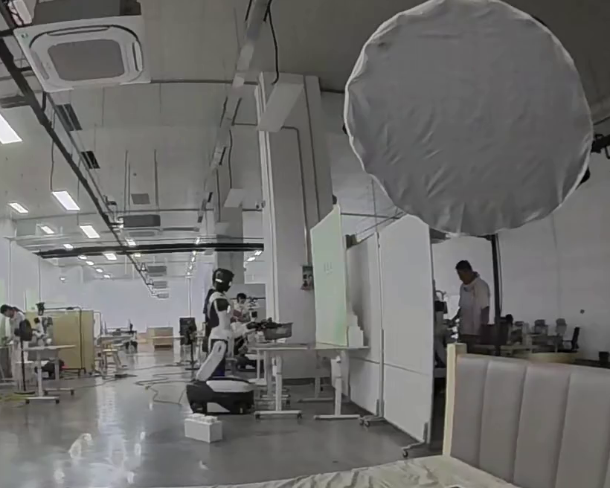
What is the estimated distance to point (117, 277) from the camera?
7.388m

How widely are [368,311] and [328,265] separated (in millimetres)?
790

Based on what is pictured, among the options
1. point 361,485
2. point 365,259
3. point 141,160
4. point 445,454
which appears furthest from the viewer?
point 141,160

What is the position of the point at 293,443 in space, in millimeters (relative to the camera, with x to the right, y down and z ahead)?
(-41, 1561, 3111)

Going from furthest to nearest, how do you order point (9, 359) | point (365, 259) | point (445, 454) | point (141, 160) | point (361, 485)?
point (141, 160) > point (9, 359) > point (365, 259) > point (445, 454) > point (361, 485)

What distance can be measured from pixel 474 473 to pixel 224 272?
153.08 inches

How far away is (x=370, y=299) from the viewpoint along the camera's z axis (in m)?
4.212

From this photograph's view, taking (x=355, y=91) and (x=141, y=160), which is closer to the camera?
(x=355, y=91)

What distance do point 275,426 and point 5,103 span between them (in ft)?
15.596

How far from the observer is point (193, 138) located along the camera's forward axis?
26.780ft

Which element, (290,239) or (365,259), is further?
(290,239)

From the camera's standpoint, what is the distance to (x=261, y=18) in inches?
182.72

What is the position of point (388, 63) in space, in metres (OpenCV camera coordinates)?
(0.293, -0.588, 1.330)

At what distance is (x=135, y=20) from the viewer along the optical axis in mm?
2910

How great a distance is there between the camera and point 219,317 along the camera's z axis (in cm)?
437.8

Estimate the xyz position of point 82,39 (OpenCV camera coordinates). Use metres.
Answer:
(-1.610, -1.776, 2.928)

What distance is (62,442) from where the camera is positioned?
9.339 ft

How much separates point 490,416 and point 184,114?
7.629 m

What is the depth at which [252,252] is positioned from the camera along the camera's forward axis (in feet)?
26.171

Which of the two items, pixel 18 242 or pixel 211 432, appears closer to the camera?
pixel 211 432

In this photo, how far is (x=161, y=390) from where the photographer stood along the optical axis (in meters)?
5.324

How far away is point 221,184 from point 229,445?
234.05 inches

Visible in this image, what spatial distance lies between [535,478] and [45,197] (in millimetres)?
8442
